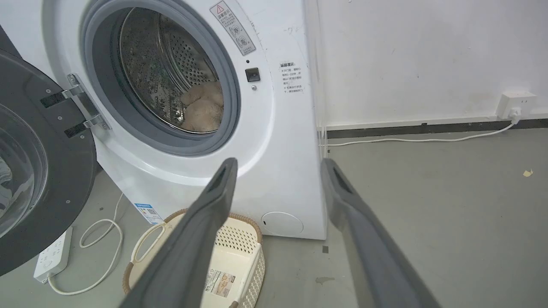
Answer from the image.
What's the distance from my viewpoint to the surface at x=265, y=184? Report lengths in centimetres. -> Maybe 47.3 cm.
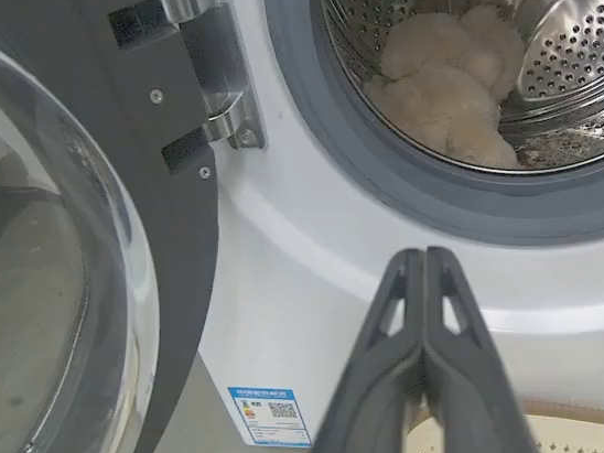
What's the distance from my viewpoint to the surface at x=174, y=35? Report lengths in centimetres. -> Maybe 31.3 cm.
